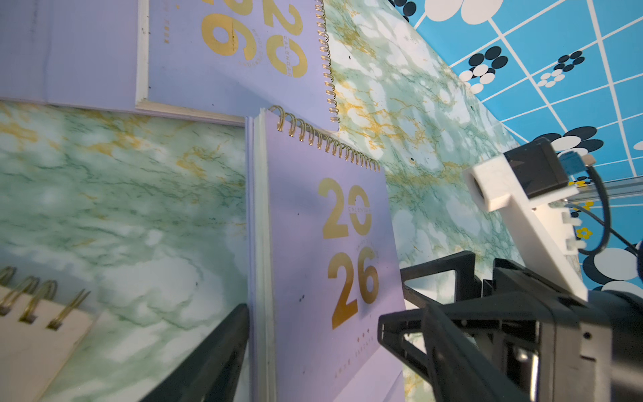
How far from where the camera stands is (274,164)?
11.3 cm

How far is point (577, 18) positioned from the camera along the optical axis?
340 mm

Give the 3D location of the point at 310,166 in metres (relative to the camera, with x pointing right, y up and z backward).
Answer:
(-0.013, 0.013, -0.137)

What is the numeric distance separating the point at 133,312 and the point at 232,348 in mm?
80

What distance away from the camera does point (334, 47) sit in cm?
24.5

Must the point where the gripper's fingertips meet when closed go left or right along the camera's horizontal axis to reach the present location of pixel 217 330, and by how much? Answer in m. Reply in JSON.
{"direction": "left", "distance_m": 0.039}

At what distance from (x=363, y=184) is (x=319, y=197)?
0.216ft

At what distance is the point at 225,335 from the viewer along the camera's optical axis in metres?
0.08

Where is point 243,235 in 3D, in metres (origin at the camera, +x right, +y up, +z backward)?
(-0.062, -0.031, -0.158)

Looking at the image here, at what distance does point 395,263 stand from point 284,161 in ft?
0.48

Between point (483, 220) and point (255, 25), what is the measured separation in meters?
0.39

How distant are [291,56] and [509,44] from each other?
40.9 centimetres

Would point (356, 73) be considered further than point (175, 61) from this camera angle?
Yes

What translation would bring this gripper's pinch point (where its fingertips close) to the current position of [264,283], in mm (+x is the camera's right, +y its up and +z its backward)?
(-29, 12, -1)

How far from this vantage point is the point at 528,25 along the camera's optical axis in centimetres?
35.9

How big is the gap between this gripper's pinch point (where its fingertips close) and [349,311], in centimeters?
5.3

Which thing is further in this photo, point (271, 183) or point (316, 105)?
point (316, 105)

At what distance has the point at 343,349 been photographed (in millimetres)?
131

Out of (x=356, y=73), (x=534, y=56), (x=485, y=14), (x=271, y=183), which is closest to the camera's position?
(x=271, y=183)

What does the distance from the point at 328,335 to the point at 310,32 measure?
0.781ft

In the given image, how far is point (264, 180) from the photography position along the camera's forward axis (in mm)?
107

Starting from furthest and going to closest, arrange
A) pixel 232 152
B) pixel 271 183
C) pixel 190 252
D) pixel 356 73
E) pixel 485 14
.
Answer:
pixel 485 14 → pixel 356 73 → pixel 232 152 → pixel 190 252 → pixel 271 183

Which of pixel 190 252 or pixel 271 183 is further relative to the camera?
pixel 190 252

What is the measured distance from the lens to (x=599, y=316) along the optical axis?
0.352 ft

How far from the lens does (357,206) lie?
0.18m

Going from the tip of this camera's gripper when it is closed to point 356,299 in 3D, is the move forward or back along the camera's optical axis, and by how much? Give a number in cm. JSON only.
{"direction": "forward", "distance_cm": 5.5}

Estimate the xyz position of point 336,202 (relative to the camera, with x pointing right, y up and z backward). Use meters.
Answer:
(0.003, -0.008, -0.153)
